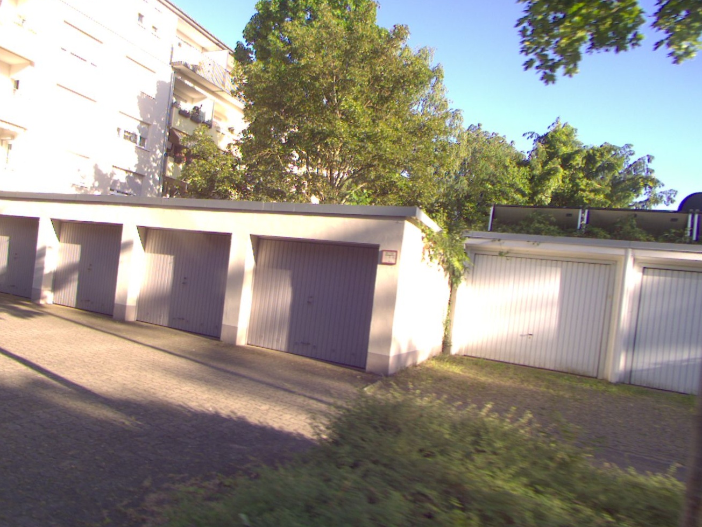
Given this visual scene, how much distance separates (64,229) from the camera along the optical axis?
1183 centimetres

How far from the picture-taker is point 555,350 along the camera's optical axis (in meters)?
10.8

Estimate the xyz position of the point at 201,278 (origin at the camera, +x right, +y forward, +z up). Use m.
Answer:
(-2.90, 10.03, -0.28)

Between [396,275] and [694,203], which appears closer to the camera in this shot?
[396,275]

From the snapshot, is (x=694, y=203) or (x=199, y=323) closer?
(x=199, y=323)

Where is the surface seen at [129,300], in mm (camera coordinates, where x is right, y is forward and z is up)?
(-4536, 10457, -727)

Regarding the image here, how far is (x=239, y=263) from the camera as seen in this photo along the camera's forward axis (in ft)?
30.6

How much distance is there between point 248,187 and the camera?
16.5 metres

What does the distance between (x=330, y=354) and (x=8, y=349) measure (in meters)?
4.74

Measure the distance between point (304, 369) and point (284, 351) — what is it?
1316 millimetres

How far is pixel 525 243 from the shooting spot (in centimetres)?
1095

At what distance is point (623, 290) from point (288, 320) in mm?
6145

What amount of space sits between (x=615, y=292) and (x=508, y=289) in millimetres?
1859

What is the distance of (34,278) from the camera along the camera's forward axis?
1171cm

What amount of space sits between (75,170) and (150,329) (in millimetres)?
18486

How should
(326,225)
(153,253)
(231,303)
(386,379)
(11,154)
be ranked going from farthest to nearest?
(11,154)
(153,253)
(231,303)
(326,225)
(386,379)

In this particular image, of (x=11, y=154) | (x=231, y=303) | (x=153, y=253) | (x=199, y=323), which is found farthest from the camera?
(x=11, y=154)

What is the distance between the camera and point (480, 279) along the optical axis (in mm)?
11455

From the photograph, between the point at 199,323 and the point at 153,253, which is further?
the point at 153,253

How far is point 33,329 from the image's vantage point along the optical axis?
8343mm

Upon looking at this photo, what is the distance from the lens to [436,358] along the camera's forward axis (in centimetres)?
1051

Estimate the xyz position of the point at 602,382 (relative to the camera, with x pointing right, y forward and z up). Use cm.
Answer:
(451, 1004, -208)

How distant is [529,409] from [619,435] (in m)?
1.12
